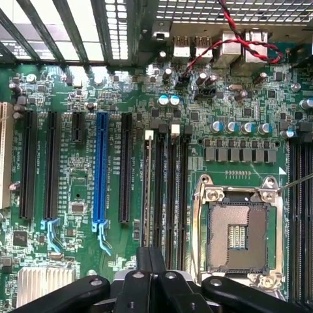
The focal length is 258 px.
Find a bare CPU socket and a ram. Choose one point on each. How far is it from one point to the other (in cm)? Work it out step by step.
Bare CPU socket: at (237, 231), depth: about 21.5 cm
Ram: at (148, 189), depth: about 21.6 cm
Offset in the image plane: about 8.4 cm
Depth offset = 21.6 - 21.5 = 0.1 cm
Distance = sqrt(offset in the image plane^2 + depth offset^2) = sqrt(8.4^2 + 0.1^2) = 8.4 cm
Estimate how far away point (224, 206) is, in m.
0.214
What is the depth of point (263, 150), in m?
0.216
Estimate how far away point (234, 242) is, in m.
0.215
